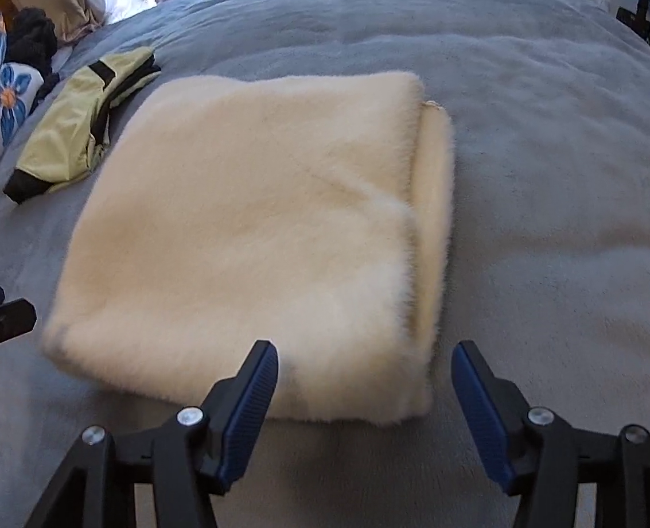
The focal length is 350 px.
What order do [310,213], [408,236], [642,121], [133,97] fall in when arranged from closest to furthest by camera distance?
[408,236], [310,213], [642,121], [133,97]

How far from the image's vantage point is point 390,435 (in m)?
0.172

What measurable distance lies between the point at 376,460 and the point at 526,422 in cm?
12.2

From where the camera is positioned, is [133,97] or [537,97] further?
[133,97]

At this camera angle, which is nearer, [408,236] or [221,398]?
[221,398]

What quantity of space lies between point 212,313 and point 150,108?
234 millimetres

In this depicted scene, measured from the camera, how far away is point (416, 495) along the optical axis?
0.152 metres

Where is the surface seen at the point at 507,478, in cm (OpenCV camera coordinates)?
(3.9, 4.9, 6.0)

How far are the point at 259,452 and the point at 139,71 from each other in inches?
23.11

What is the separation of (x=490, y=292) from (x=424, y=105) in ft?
0.506

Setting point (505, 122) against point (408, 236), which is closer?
point (408, 236)

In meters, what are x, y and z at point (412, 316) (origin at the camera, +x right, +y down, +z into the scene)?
(0.040, 0.025, 0.158)

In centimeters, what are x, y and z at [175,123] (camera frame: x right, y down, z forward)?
(-12.7, -11.5, 25.8)

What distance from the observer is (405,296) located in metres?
0.157

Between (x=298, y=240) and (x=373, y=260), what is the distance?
0.044m

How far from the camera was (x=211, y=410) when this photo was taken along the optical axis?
0.084 meters

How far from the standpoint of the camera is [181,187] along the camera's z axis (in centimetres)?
22.2

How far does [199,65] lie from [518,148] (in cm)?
47.7

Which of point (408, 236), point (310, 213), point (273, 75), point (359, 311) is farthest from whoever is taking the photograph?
point (273, 75)

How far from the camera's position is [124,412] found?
0.213m

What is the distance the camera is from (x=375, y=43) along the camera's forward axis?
0.392 m

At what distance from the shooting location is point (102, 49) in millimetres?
766

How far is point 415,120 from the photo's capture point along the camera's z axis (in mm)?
233
